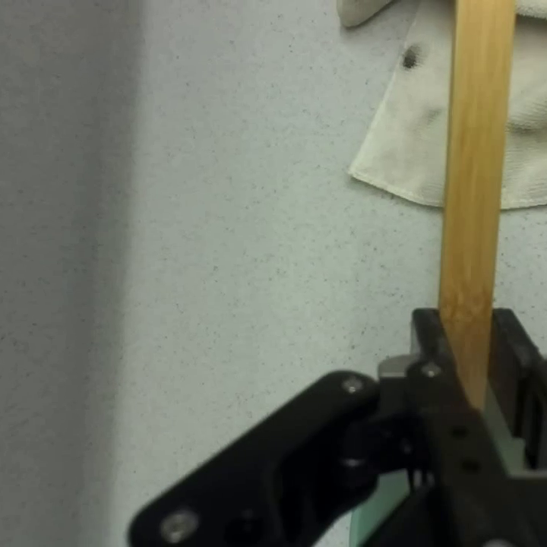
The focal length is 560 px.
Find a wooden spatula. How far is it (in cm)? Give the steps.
Pixel: (475, 152)
Opposite edges: (444, 201), (499, 204)
Apparent size = √((499 − 444)² + (204 − 201)²) = 55 px
Physical size ≈ 1.5 cm
Distance = focal length × physical size ÷ apparent size = 560 × 1.5 ÷ 55 = 15.3 cm
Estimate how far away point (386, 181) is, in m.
0.343
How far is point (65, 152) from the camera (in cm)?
46.8
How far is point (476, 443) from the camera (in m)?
0.095
